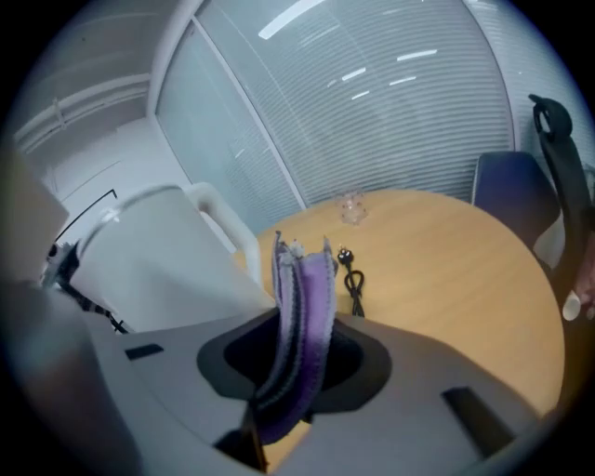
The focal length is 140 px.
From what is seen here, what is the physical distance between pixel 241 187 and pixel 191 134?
2.170 feet

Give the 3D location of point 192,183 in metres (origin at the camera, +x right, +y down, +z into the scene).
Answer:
(-1.085, -0.542, 1.206)

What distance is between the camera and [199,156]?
93.5 centimetres

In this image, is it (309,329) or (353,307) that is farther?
(353,307)

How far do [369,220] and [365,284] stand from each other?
225 millimetres

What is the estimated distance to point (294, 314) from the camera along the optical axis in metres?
0.075

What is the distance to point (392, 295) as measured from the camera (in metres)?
0.184

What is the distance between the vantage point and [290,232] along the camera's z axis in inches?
23.23

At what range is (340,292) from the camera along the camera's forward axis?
23.5cm

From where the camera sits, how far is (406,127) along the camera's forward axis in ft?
1.195

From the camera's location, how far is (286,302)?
0.244ft

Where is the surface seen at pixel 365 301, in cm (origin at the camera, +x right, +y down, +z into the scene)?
(10.8, 10.4, 19.8)

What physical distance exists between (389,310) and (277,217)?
2.899 ft

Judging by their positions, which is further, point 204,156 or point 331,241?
point 204,156

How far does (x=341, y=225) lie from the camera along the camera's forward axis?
432 millimetres

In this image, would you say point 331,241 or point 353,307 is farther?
point 331,241

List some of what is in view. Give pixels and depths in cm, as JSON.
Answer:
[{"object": "purple-and-grey striped cloth", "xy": [302, 316], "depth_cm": 7.6}]
